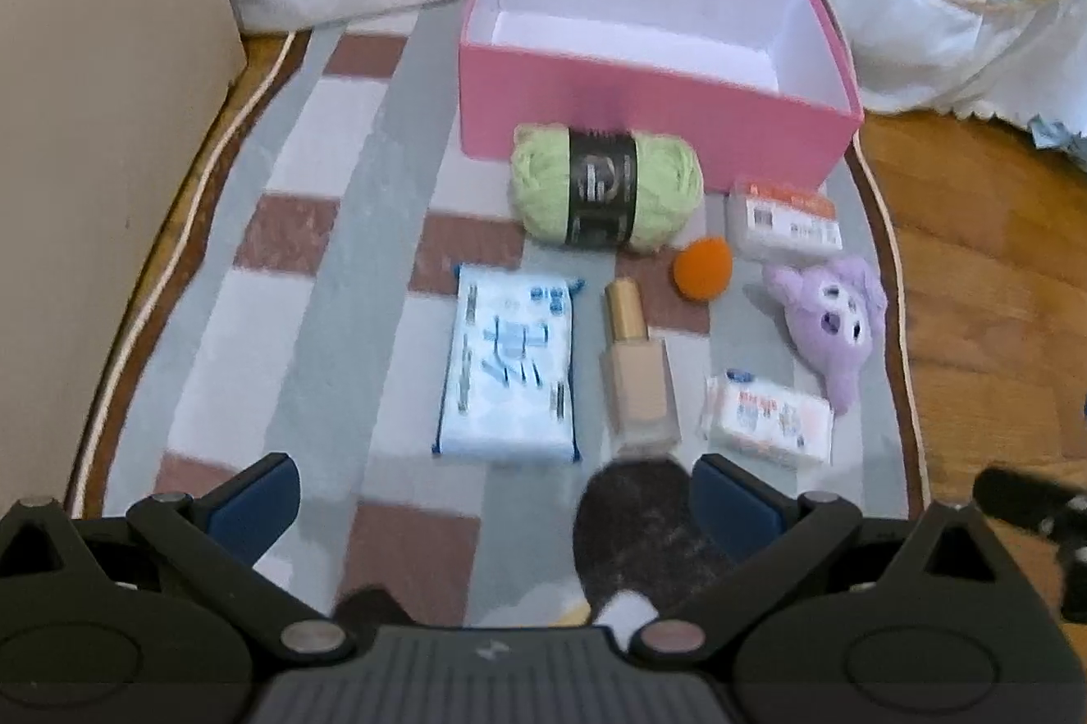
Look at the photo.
- With an aperture of 4 centimetres, is the gripper too narrow for the wet wipes pack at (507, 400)? Reply YES or NO.
= YES
- How must the pink box at (589, 27) translate in the camera frame (left/right, up/down, forward/back) to arrive where the wet wipes pack at (507, 400) is? Answer in cm. Positive means right and down and forward.
= [-8.4, 31.7, -16.9]
